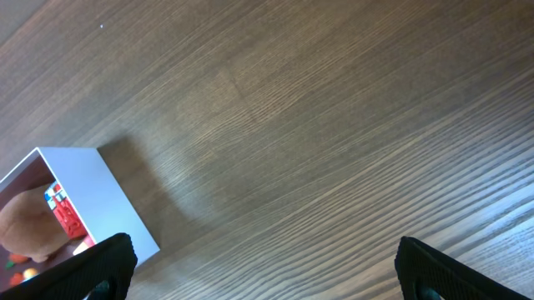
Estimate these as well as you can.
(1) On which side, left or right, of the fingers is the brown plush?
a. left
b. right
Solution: a
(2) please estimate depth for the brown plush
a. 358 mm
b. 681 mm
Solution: a
